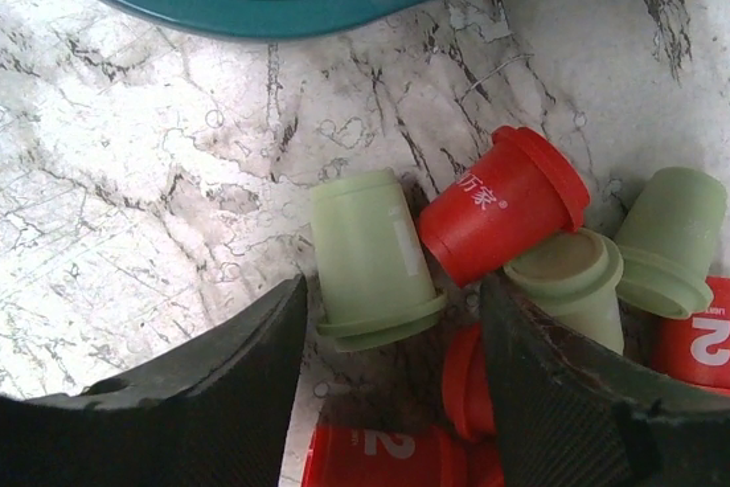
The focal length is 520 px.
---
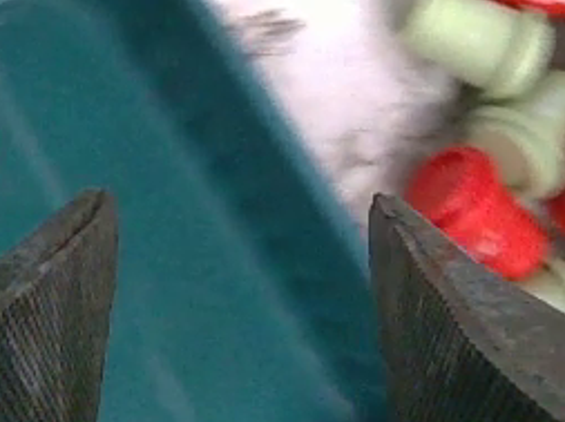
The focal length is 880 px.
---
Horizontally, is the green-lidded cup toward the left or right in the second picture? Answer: right
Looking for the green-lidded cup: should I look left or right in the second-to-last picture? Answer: right
